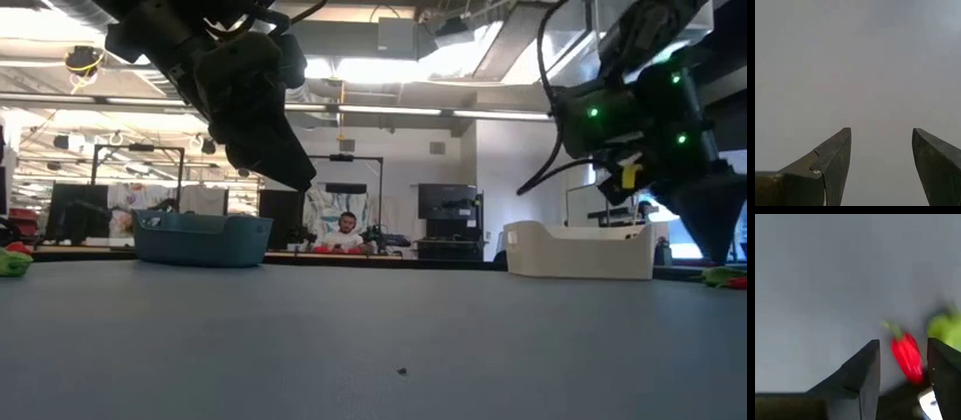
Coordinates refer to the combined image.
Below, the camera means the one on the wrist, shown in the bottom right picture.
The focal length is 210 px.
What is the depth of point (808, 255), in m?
0.103
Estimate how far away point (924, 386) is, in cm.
16.7
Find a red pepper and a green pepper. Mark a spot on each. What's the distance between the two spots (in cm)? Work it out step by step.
Red pepper: pixel (907, 359), depth ≈ 14.9 cm
Green pepper: pixel (952, 334), depth ≈ 13.3 cm
Gap in the image plane ≈ 3.3 cm
Depth gap = 14.9 - 13.3 = 1.6 cm
Distance = √(gap in the image plane² + depth gap²) = √(3.3² + 1.6²) = 3.7 cm
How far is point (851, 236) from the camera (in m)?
0.103
